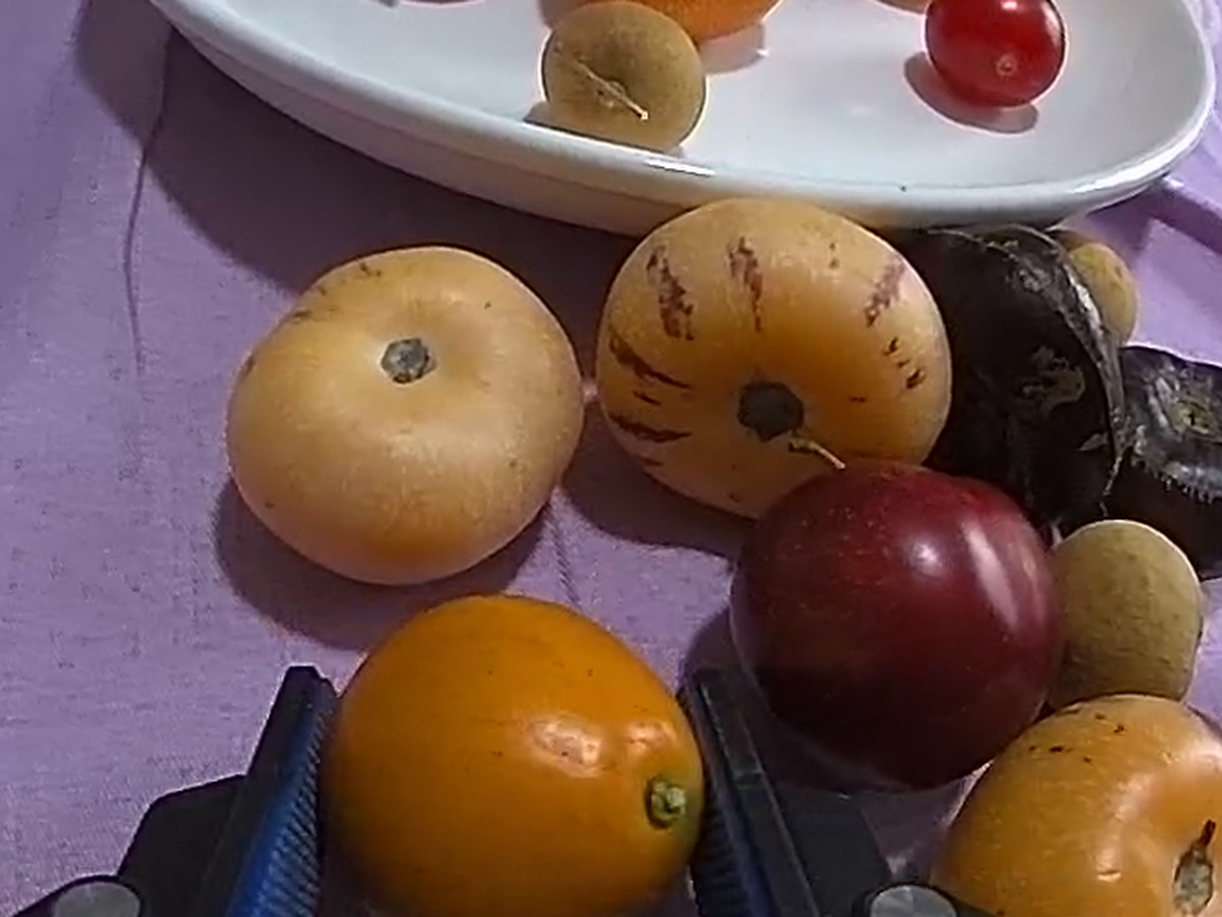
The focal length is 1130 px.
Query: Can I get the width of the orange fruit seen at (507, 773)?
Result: 3.6 cm
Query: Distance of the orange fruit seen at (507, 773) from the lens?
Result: 9.7 cm
